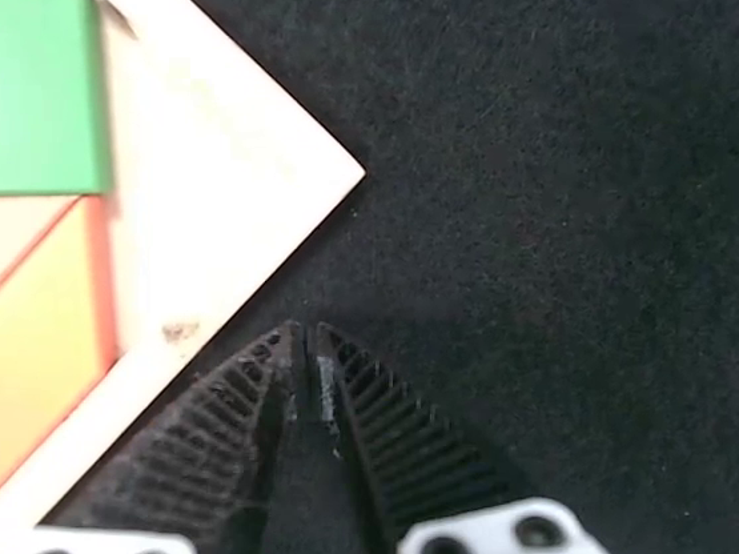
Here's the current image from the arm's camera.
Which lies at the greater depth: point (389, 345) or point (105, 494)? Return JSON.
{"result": "point (389, 345)"}

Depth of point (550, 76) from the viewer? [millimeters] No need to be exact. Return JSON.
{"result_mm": 131}

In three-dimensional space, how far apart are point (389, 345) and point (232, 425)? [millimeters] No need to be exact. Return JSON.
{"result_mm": 47}

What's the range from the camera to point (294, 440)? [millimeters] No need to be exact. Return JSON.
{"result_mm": 138}

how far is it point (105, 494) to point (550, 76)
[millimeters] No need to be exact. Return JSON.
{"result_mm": 116}

